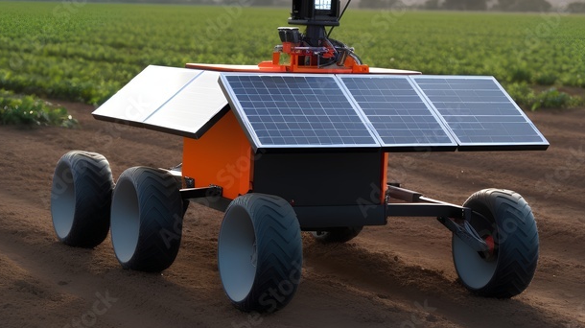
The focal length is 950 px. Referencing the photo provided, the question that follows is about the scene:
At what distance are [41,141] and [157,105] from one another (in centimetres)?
672

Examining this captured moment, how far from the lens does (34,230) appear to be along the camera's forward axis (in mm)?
8933

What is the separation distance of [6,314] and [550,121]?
41.1 ft

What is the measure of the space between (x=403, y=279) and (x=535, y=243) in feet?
4.13

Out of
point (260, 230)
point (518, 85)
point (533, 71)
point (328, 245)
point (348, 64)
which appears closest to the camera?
point (260, 230)

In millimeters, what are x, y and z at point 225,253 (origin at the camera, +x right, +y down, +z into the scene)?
(-477, 642, 6843)

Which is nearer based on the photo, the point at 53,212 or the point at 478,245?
the point at 478,245

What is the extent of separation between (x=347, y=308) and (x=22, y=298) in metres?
2.36

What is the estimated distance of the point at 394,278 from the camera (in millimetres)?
7839

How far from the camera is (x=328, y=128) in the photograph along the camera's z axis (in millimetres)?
6481

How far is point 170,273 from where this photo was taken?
25.3ft

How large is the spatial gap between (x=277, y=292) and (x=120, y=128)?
982cm

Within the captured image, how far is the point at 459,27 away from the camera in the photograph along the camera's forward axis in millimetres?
72777

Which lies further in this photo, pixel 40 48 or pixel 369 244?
pixel 40 48

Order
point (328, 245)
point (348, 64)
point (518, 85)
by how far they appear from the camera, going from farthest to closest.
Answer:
point (518, 85) → point (328, 245) → point (348, 64)

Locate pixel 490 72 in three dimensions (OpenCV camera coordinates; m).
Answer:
(5.56, -2.57, 26.59)

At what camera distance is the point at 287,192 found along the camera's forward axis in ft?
23.0

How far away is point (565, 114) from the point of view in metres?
17.9

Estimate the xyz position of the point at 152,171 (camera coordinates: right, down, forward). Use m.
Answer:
(-1.11, 0.06, 7.60)

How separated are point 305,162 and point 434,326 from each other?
1.50 metres

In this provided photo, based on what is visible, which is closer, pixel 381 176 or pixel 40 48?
pixel 381 176

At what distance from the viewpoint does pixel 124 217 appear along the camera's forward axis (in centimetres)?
788

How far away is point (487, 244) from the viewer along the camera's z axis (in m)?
7.07
